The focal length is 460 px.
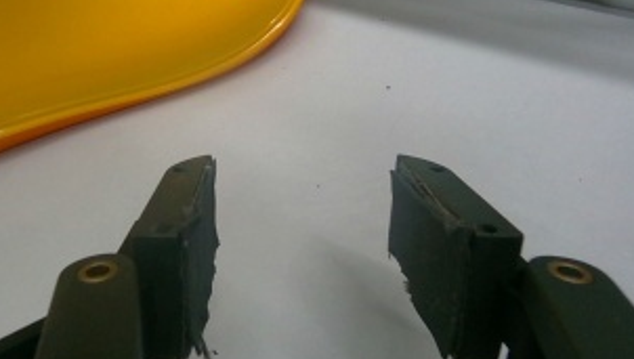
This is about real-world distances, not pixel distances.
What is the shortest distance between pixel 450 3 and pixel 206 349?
16.8 cm

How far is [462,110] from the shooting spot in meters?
0.164

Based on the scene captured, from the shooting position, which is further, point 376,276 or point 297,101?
point 297,101

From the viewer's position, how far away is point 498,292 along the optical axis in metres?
0.073

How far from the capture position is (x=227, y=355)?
119 millimetres

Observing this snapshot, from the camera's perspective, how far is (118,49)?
0.547 ft

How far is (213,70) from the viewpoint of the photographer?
0.177 metres

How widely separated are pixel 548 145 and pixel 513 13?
69 millimetres

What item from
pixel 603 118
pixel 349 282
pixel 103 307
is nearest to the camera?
pixel 103 307

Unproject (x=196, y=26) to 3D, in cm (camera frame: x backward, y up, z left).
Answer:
(-17.6, 6.1, 4.8)

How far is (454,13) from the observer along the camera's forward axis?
195 millimetres

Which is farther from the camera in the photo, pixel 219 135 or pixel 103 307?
pixel 219 135

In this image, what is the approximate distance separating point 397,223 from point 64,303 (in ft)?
0.201

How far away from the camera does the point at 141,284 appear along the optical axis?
0.234 ft

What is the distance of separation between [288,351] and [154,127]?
9.6 centimetres

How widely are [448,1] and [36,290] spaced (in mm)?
192

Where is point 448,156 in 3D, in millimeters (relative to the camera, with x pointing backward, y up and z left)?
(-153, 8, -42)

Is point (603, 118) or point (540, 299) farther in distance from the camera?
point (603, 118)

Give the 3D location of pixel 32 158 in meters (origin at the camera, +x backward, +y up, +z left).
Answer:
(-0.161, 0.008, 0.107)

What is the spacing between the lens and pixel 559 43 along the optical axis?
18.1 centimetres

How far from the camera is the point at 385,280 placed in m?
0.129

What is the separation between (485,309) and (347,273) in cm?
6.0

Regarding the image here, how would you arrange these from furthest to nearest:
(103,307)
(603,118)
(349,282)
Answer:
1. (603,118)
2. (349,282)
3. (103,307)
